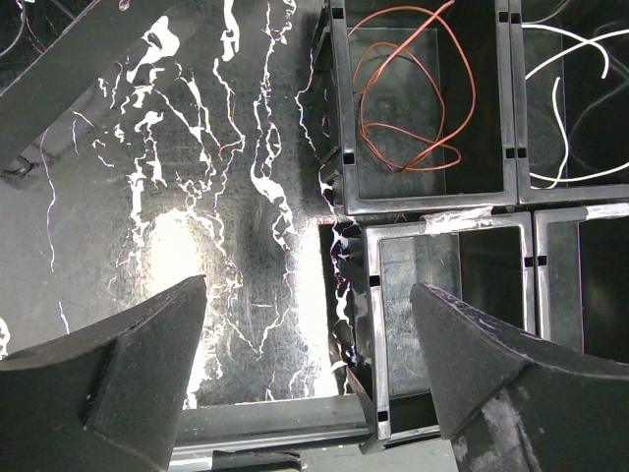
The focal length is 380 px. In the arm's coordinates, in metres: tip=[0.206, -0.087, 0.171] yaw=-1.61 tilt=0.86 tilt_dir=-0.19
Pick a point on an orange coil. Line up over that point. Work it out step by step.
Orange coil: at (409, 98)
Where the gripper would land: (278, 259)
Offset right in the picture ≈ 0.107 m
Offset up in the picture ≈ 0.135 m
Picture right, in the arm's axes = (cos(yaw), sin(yaw)) = (cos(-1.61), sin(-1.61)) = (-0.039, -0.999)
Picture up, in the arm's axes = (-sin(yaw), cos(yaw)) = (0.999, -0.039)
Move = offset right × picture right + offset up × picture up = 0.107 × (-0.039, -0.999) + 0.135 × (0.999, -0.039) = (0.131, -0.112) m
New position = tip + move = (0.206, -0.087) + (0.131, -0.112) = (0.337, -0.199) m
Distance to move = √(0.131² + (-0.112)²) = 0.172 m
Lined up before moving (within 0.02 m)? 0.172 ≥ 0.02, so no
